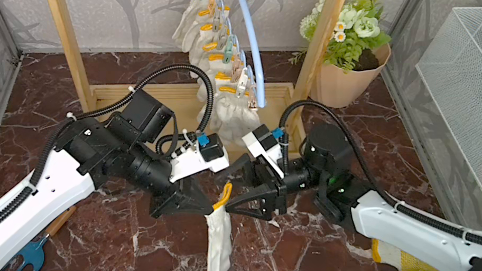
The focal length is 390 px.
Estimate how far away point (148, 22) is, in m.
1.194
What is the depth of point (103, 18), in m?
1.181
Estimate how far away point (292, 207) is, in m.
0.912
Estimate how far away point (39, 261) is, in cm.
82.6
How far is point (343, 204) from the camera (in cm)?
61.0
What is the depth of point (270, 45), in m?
1.262
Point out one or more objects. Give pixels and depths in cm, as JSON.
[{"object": "potted white flower plant", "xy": [359, 48], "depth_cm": 85.8}]
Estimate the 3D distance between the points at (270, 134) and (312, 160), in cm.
9.1
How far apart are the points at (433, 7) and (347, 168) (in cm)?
67.6
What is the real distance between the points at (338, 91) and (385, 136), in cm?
18.2
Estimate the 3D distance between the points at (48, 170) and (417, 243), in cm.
48.7
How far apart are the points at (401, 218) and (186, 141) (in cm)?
31.8
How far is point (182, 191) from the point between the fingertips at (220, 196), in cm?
12.6
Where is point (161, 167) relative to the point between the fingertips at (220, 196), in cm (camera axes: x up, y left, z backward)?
6.5, 9.7, 7.7
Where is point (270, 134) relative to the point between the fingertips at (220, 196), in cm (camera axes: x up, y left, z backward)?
11.1, -7.5, 4.6
